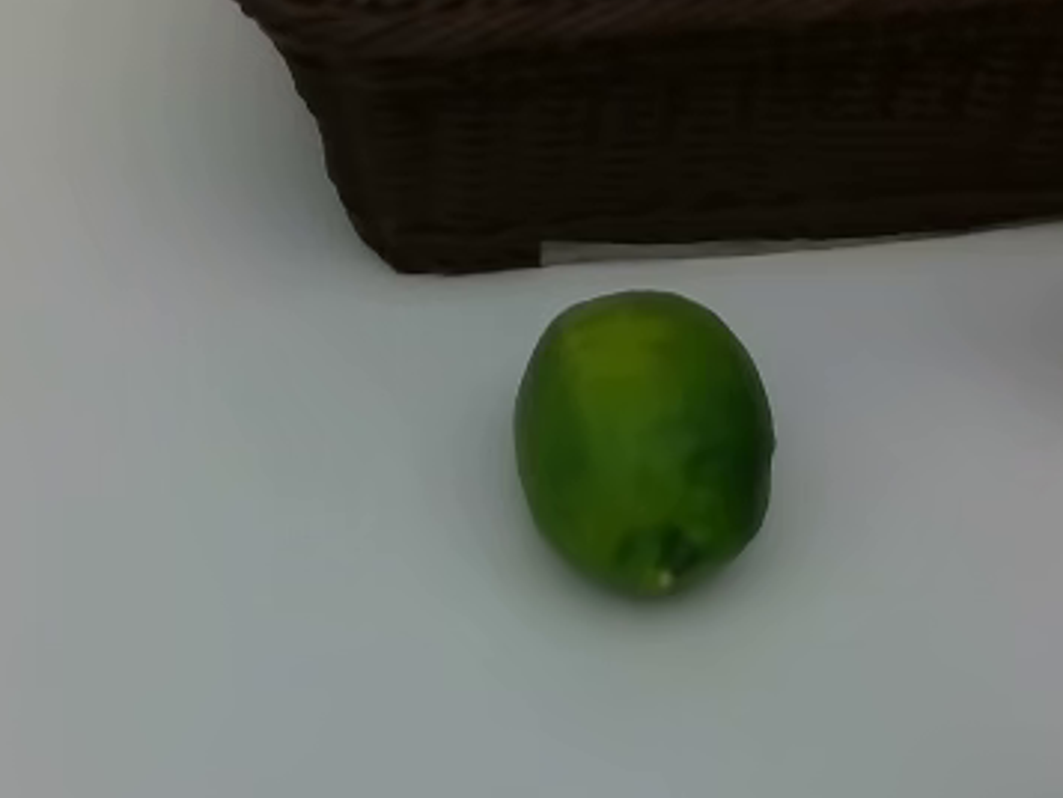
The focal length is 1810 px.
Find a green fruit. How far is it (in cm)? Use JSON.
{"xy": [644, 427], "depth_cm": 41.8}
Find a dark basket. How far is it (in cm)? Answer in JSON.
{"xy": [519, 90], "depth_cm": 45.7}
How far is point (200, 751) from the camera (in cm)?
42.6
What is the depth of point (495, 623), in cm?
44.8
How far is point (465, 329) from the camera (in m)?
0.517
